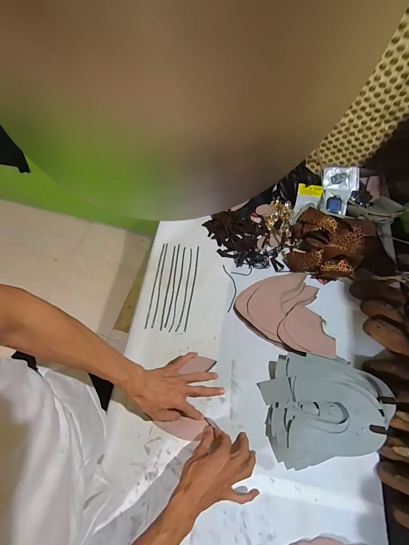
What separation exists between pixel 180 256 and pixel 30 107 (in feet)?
3.466

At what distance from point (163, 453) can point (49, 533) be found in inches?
11.45

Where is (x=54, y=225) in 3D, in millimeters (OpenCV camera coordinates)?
(-923, -291, 1607)

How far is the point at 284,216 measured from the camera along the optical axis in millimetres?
759

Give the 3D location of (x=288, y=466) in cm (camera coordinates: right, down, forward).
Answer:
(17.3, 39.8, 53.4)

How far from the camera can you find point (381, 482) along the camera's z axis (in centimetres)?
52.2

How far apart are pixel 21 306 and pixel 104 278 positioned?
134.3 centimetres

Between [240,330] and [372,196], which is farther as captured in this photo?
[372,196]

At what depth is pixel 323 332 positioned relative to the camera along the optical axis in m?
0.629

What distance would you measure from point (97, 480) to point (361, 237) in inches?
30.86

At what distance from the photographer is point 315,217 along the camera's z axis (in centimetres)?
72.1

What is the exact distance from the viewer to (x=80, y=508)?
340mm

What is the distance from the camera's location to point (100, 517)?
0.481 m

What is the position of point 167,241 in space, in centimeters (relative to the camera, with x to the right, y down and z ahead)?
(-10.5, -8.8, 73.5)

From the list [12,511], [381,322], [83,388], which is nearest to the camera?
[12,511]

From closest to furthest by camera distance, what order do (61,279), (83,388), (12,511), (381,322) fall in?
(12,511) < (83,388) < (381,322) < (61,279)

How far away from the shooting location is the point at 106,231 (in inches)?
65.16

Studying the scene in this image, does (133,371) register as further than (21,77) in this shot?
No

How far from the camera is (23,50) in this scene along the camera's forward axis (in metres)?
0.874

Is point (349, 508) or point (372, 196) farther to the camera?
point (372, 196)

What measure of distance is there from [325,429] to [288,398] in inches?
3.32

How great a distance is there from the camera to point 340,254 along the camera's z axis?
2.109ft

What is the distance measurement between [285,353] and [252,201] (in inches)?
17.43
